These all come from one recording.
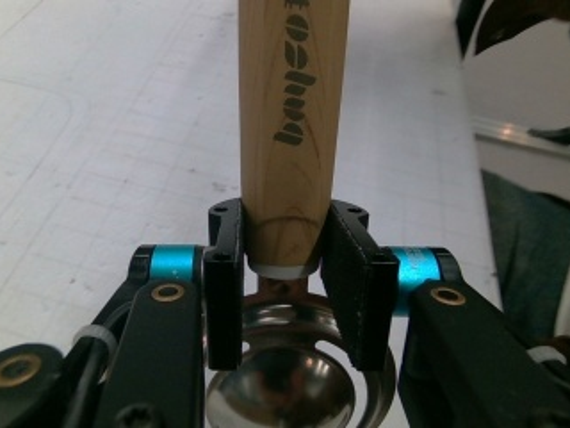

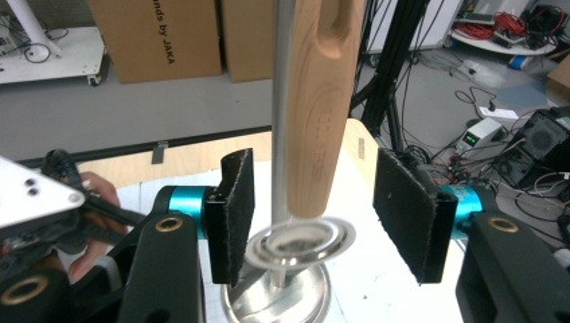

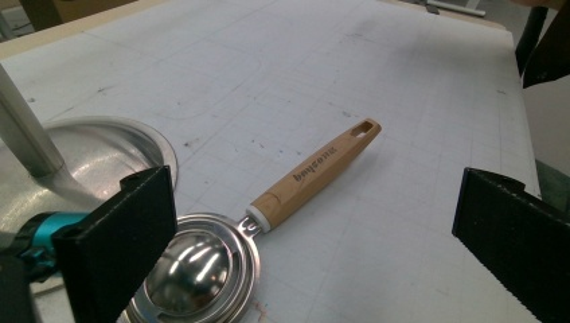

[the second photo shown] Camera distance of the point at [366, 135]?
65.4 centimetres
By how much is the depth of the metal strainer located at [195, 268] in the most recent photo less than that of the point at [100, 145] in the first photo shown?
8.4 centimetres
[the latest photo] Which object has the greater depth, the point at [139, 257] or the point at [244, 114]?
the point at [244, 114]
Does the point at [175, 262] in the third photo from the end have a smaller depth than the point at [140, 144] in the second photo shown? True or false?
true
